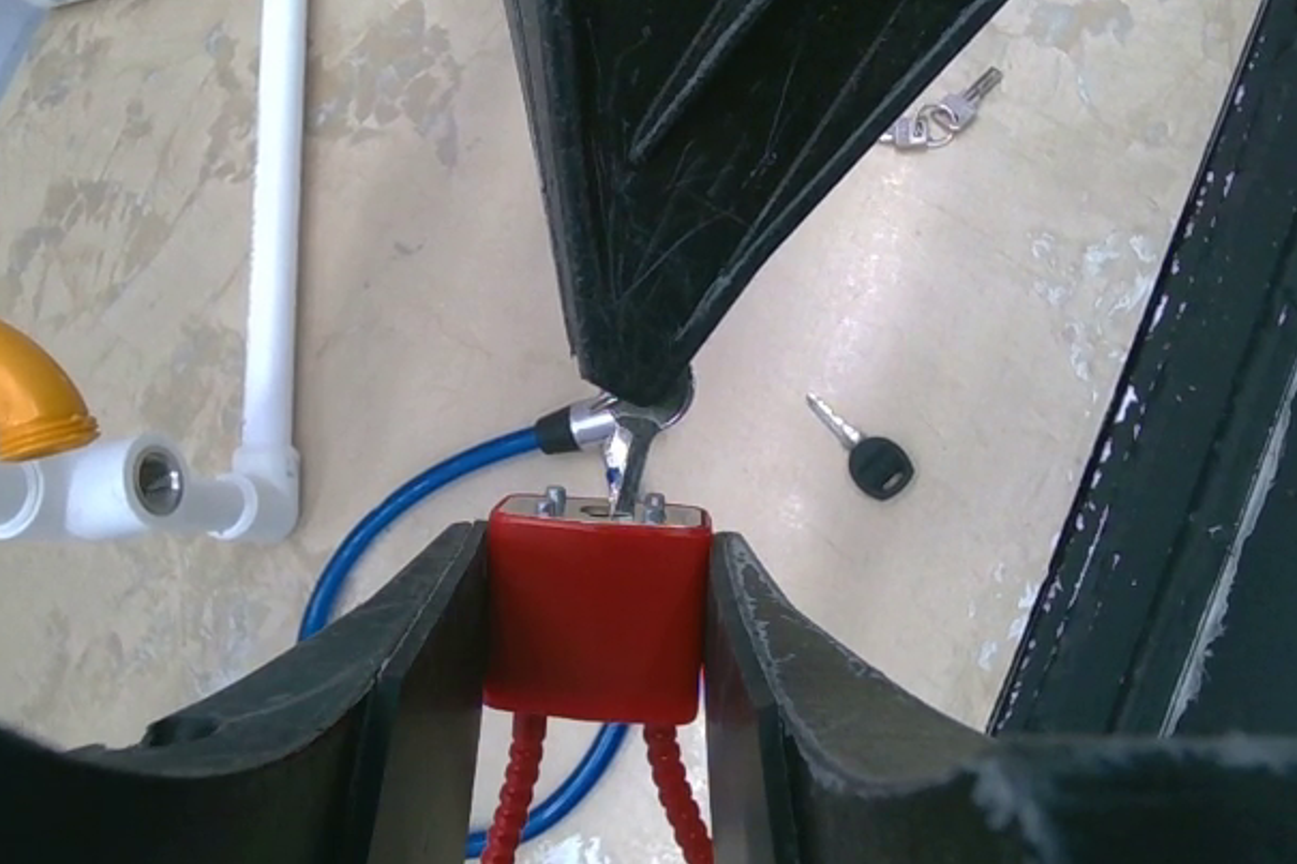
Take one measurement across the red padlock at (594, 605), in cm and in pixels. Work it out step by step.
Physical size: about 3.2 cm
Opposite edges: (586, 718), (602, 500)
Size in the image = sqrt((602 - 586)^2 + (718 - 500)^2) = 219 px
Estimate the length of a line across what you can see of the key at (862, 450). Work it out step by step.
Physical size: about 6.2 cm
Opposite edges: (807, 395), (901, 489)
Size in the image = sqrt((901 - 807)^2 + (489 - 395)^2) = 133 px
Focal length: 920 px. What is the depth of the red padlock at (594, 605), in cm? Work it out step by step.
Depth = focal length * physical size / size in the image = 920 * 3.2 / 219 = 13.4 cm
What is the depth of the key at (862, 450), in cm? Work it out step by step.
Depth = focal length * physical size / size in the image = 920 * 6.2 / 133 = 42.9 cm
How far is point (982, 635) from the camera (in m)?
0.411
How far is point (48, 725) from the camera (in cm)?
50.9
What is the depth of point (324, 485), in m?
0.499
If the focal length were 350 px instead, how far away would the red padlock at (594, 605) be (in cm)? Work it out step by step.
Depth = focal length * physical size / size in the image = 350 * 3.2 / 219 = 5.1 cm
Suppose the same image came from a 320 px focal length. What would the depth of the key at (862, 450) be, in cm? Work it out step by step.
Depth = focal length * physical size / size in the image = 320 * 6.2 / 133 = 14.9 cm
